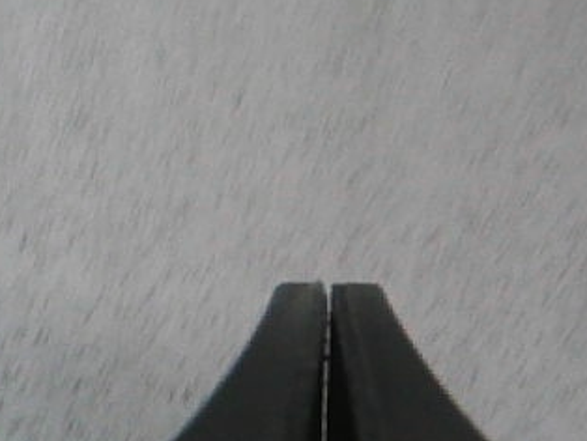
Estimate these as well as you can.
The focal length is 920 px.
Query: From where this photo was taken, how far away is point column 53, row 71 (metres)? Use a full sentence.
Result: The estimated depth of point column 53, row 71 from the camera is 0.479 m.
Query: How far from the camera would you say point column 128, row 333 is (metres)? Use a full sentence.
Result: The camera is separated from point column 128, row 333 by 0.378 m.
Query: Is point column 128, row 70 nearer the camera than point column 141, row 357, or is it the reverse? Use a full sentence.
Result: Comparing how far point column 128, row 70 and point column 141, row 357 are from the camera, the nearer is point column 141, row 357.
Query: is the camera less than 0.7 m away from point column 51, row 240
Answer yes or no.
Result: Yes
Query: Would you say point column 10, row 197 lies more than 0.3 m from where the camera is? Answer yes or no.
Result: Yes
